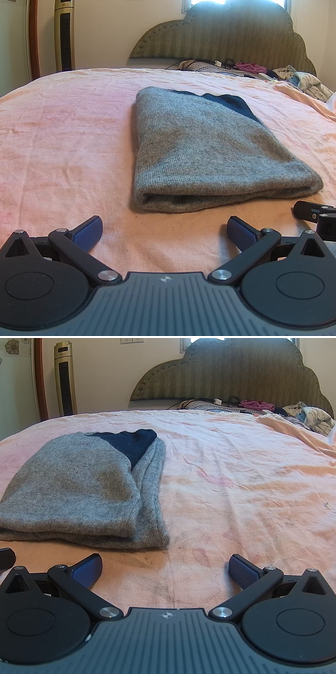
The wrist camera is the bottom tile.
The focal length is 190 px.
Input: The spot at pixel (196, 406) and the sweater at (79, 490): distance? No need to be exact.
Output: Around 108 cm
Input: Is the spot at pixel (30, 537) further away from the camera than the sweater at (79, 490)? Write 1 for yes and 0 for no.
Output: 0
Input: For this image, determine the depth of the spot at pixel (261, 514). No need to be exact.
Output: Around 18 cm
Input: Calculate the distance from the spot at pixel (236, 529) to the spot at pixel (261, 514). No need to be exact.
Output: Around 4 cm
